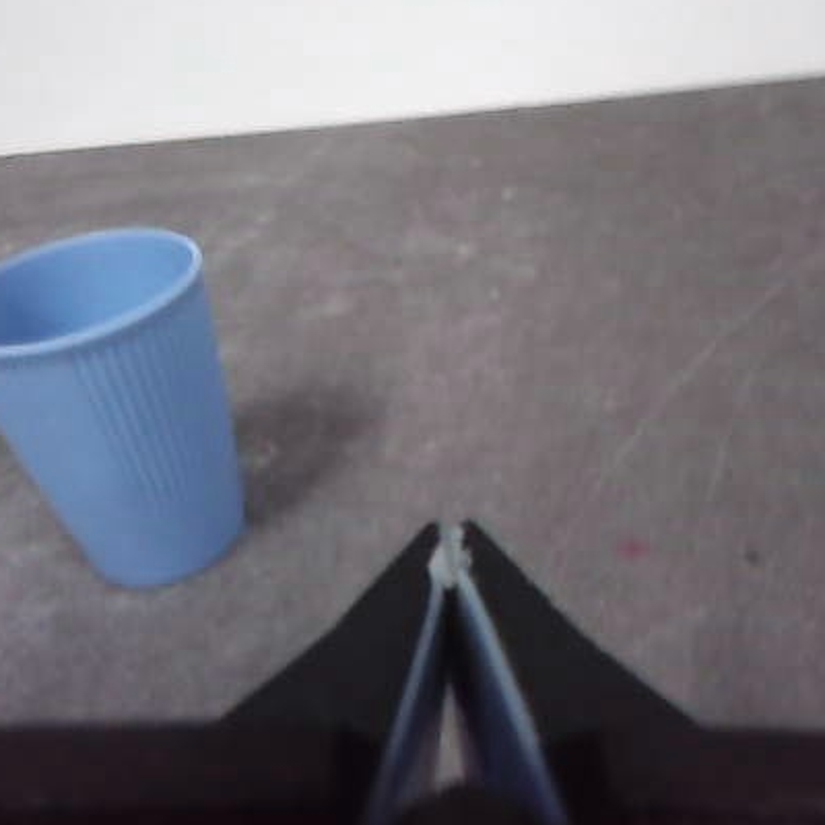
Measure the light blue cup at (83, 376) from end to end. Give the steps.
Real size ≈ 11.9 cm
Edge pixels: (59, 243), (121, 582)
Apparent size = √((121 - 59)² + (582 - 243)²) = 345 px
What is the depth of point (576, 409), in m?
0.377
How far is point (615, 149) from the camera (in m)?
0.629
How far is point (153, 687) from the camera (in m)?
0.285
